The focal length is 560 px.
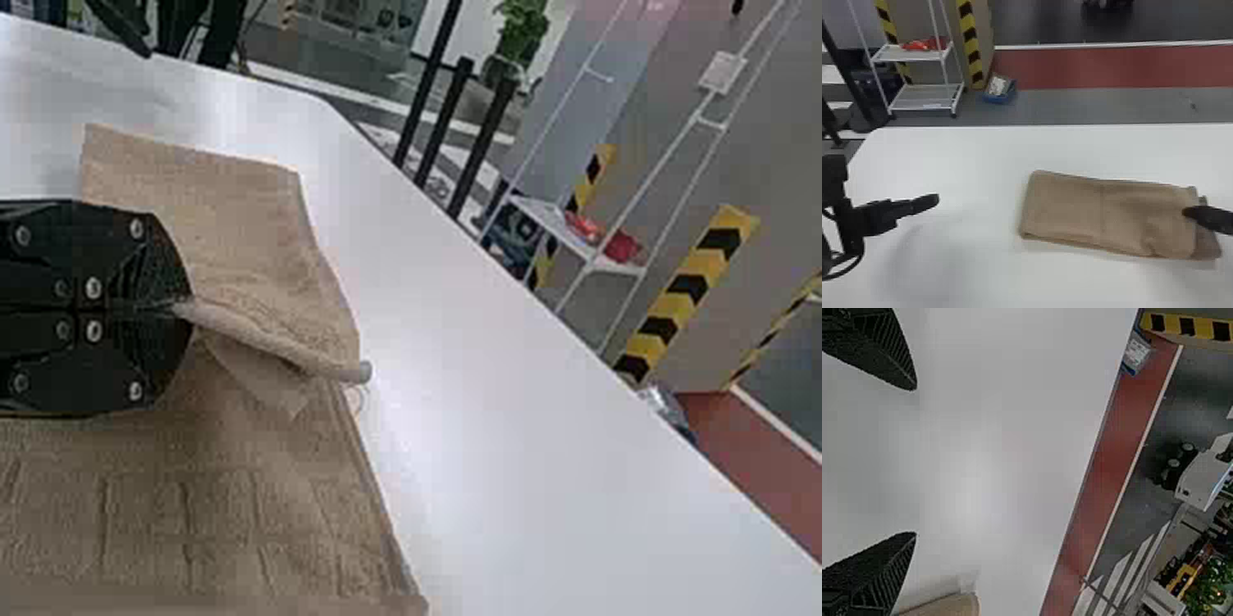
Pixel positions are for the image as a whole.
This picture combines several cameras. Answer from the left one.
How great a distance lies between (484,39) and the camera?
9.035m

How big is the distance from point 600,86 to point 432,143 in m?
0.753

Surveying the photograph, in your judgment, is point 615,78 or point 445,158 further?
point 445,158

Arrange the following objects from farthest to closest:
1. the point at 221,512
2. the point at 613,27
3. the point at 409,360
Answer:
the point at 613,27
the point at 409,360
the point at 221,512

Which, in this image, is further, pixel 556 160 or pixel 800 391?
pixel 800 391

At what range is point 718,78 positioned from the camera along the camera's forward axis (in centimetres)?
197.6

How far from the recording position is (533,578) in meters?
0.266

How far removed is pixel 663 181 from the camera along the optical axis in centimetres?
214.0

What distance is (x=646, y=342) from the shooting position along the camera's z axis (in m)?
2.210

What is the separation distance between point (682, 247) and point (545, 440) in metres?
1.973

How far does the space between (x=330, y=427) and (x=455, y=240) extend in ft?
1.253

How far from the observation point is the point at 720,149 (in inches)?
78.19

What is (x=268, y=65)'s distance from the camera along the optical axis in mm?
5394

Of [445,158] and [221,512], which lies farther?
[445,158]

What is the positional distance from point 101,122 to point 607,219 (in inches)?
85.27

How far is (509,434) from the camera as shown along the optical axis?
355mm

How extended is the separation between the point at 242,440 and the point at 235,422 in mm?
11

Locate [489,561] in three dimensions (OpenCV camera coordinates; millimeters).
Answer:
(36, 119, 265)

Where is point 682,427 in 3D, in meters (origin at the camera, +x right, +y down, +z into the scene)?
(0.933, 0.414, 1.980)

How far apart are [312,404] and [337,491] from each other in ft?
0.176

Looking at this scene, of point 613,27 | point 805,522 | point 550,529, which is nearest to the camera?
point 550,529

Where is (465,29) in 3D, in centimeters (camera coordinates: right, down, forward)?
(84.9, -435.6, 872.3)

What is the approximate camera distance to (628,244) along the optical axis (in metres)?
2.065
